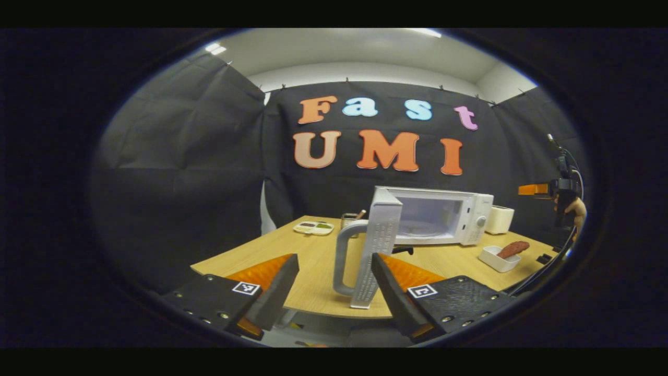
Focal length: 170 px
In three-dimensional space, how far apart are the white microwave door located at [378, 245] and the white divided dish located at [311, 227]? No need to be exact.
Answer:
59 centimeters.
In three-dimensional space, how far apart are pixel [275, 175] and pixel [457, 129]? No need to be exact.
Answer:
139 centimeters.
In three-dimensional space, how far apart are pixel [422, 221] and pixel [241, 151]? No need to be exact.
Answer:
110 centimeters.
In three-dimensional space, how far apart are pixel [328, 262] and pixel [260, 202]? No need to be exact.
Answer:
90 centimeters.
